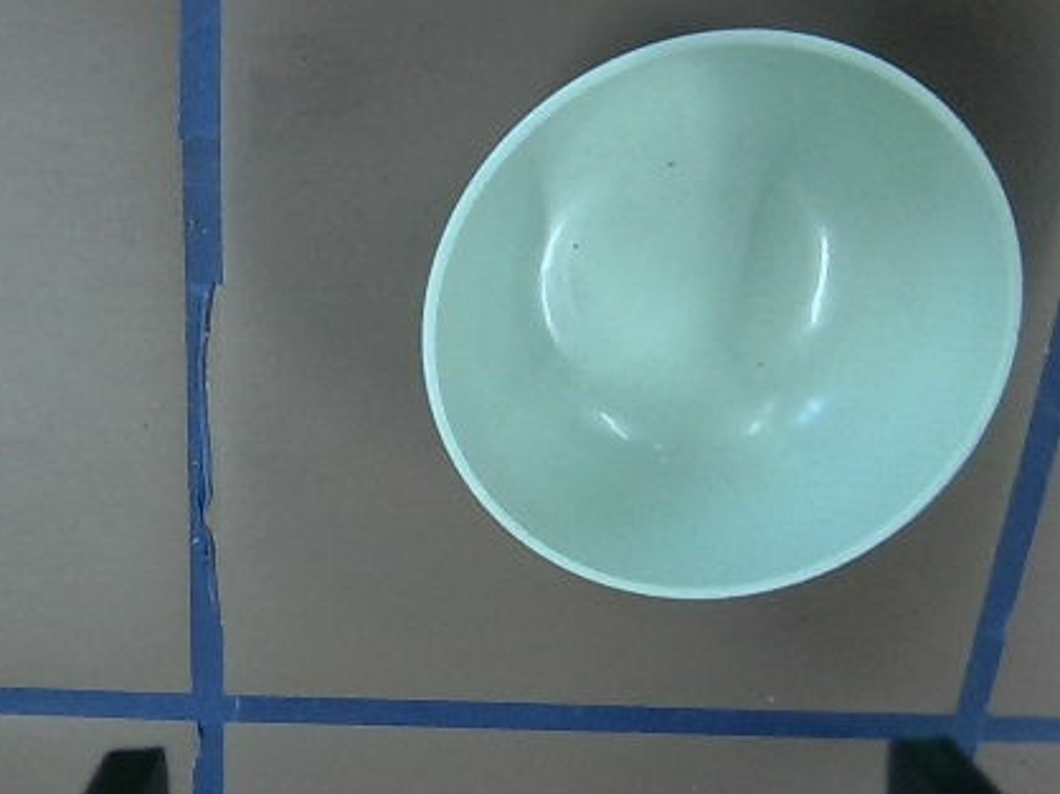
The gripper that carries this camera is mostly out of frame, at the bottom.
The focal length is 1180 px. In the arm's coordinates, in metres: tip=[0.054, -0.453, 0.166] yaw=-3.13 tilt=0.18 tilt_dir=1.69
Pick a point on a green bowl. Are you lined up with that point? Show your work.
Green bowl: at (723, 305)
Where the gripper would land: (473, 438)
Error right in the image: about 0.069 m
Error up in the image: about 0.019 m
Image right, in the arm's axes = (cos(yaw), sin(yaw)) = (cos(-3.13), sin(-3.13)) = (-1.000, -0.012)
Image up, in the arm's axes = (-sin(yaw), cos(yaw)) = (0.012, -1.000)
Move = error right * image right + error up * image up = 0.069 * (-1.000, -0.012) + 0.019 * (0.012, -1.000) = (-0.069, -0.020) m
Target = tip + move = (0.054, -0.453) + (-0.069, -0.020) = (-0.015, -0.473) m
Length of the move = sqrt((-0.069)^2 + (-0.020)^2) = 0.072 m
Lined up (within 0.02 m)? 0.072 >= 0.02, so no
